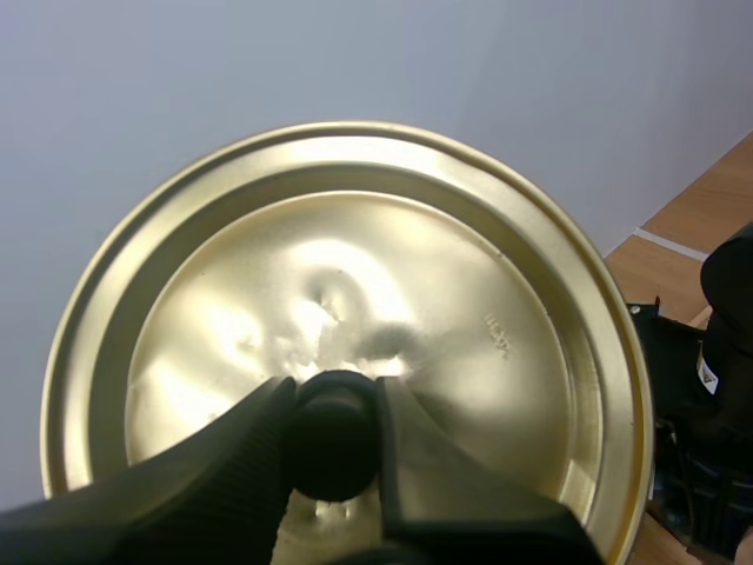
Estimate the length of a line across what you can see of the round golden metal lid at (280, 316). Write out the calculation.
Actual size ~ 16.8 cm
Edges: (75, 292), (642, 359)
Apparent size = sqrt((642 - 75)**2 + (359 - 292)**2) = 571 px
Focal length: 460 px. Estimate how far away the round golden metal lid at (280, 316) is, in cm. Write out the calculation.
Distance = focal length * actual size / apparent size = 460 * 16.8 / 571 = 13.5 cm
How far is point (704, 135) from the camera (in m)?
0.61
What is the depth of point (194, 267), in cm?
14.7
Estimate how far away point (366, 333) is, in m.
0.14
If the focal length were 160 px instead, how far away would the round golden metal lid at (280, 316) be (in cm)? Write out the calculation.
Distance = focal length * actual size / apparent size = 160 * 16.8 / 571 = 4.7 cm
